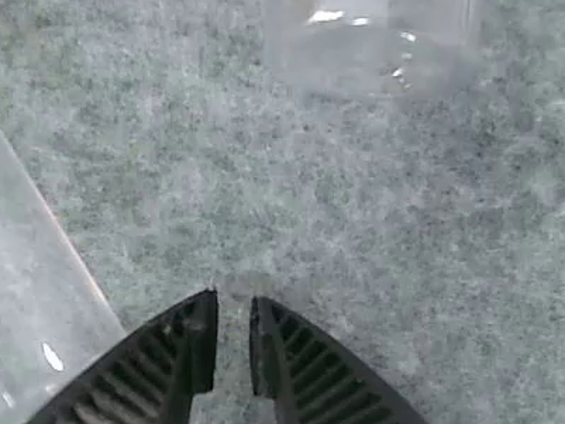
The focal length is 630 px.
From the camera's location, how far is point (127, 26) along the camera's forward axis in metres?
0.140

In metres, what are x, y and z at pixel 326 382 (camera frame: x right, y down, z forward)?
(0.007, 0.027, 0.102)

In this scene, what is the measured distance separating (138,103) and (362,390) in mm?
78

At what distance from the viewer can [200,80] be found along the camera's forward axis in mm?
140

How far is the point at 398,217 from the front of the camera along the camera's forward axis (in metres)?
0.140

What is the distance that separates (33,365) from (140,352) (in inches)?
1.59

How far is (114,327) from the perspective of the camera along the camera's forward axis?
0.440ft

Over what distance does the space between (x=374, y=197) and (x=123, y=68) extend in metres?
0.062

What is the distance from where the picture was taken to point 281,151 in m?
0.140

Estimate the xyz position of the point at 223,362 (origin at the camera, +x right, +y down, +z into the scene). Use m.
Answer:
(-0.013, 0.032, 0.135)

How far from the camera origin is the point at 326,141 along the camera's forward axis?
0.461ft

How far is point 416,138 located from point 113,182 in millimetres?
67

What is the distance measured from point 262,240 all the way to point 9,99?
62 millimetres

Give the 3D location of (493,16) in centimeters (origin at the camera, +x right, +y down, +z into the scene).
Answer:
(4.9, -4.5, 14.6)

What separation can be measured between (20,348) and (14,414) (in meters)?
0.013

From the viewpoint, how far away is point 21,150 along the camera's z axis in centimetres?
13.6

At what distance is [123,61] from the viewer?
139 mm

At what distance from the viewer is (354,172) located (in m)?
0.140
